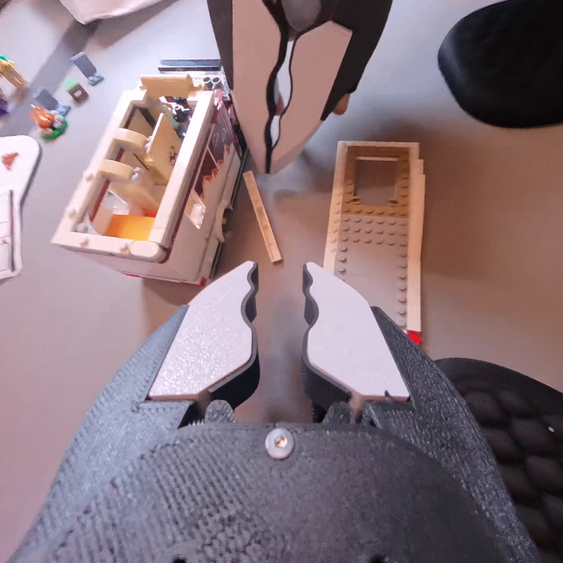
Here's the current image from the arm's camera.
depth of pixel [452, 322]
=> ~15.3cm
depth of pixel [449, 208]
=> ~17.6cm
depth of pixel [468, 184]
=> ~18.0cm
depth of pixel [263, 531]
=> ~3.9cm
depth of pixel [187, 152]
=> ~13.4cm
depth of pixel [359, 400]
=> ~6.2cm
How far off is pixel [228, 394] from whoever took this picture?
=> ~6.9cm
